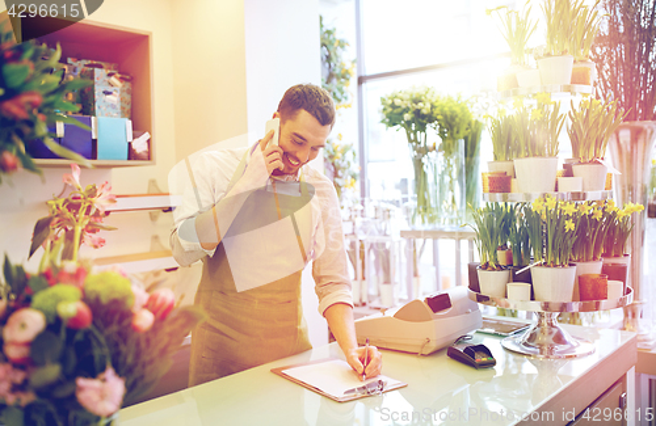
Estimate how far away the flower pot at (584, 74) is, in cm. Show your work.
Endpoints: (582, 60), (582, 84)
Physical span ≈ 7.8 cm
Apparent span = 84 - 60 = 24 px
Focal length ≈ 510 px
Distance from the camera = focal length · physical span / apparent span = 510 · 7.8 / 24 = 165.8 cm
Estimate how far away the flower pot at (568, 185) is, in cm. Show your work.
Endpoints: (557, 184), (582, 184)
Physical span ≈ 7.7 cm
Apparent span = 582 - 557 = 25 px
Distance from the camera = focal length · physical span / apparent span = 510 · 7.7 / 25 = 157.1 cm
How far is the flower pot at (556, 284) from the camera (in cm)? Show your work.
Endpoints: (532, 284), (574, 284)
Physical span ≈ 12.1 cm
Apparent span = 574 - 532 = 42 px
Distance from the camera = focal length · physical span / apparent span = 510 · 12.1 / 42 = 146.9 cm
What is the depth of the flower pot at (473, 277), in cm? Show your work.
Endpoints: (473, 261), (474, 291)
Physical span ≈ 9.5 cm
Apparent span = √((474 - 473)² + (291 - 261)²) = 30 px
Distance from the camera = focal length · physical span / apparent span = 510 · 9.5 / 30 = 161.5 cm
